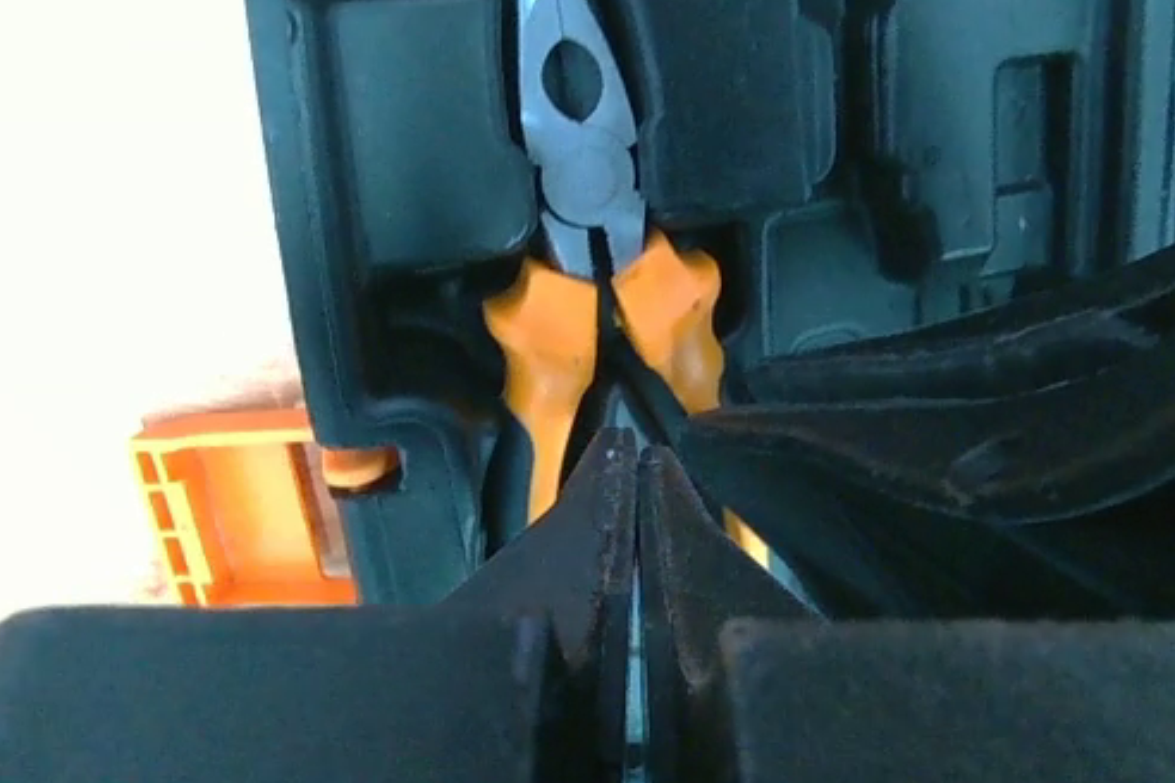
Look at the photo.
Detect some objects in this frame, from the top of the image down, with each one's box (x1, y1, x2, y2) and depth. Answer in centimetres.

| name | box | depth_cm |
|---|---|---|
| orange plastic latch | [485, 260, 597, 523] | 15.0 |
| orange plastic latch | [131, 408, 358, 606] | 16.8 |

